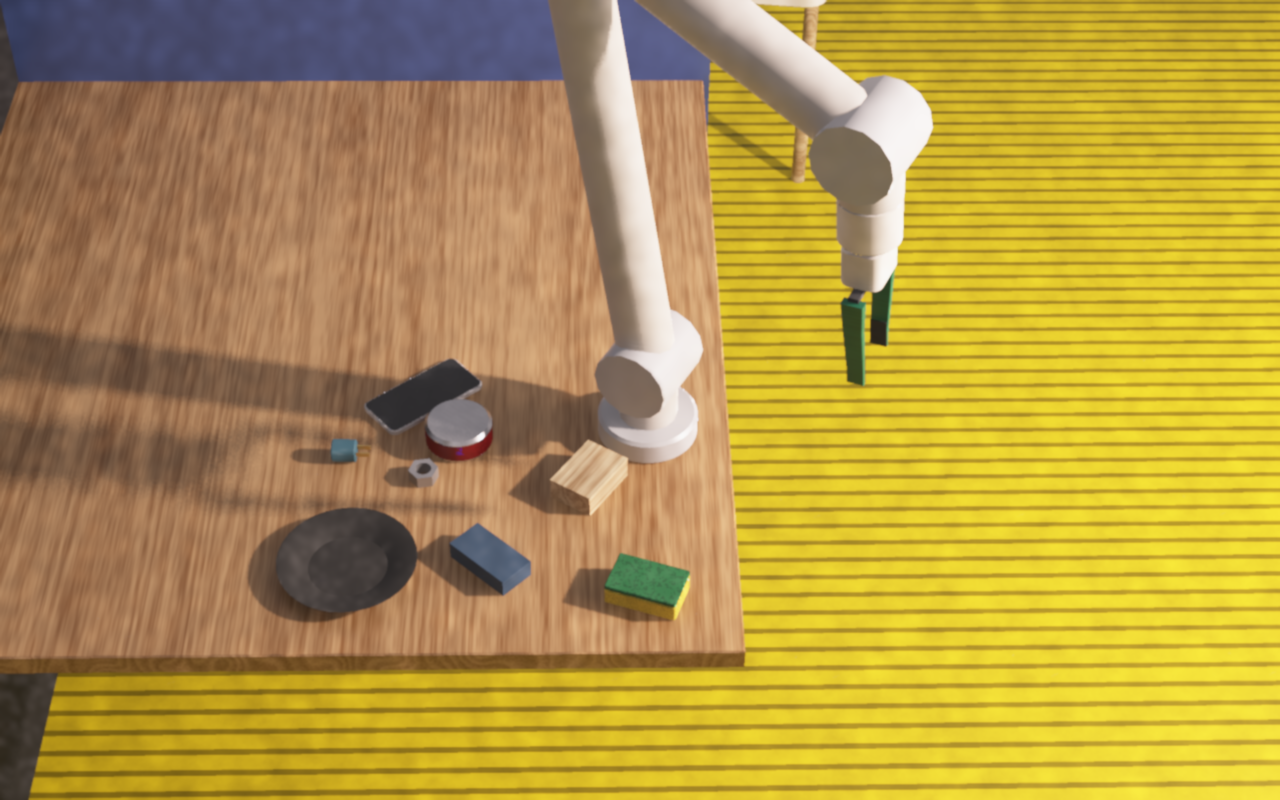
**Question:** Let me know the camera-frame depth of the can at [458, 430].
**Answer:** 2.58 m

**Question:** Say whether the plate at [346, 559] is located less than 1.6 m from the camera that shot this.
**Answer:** Nope

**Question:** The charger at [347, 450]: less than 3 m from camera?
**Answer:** Yep

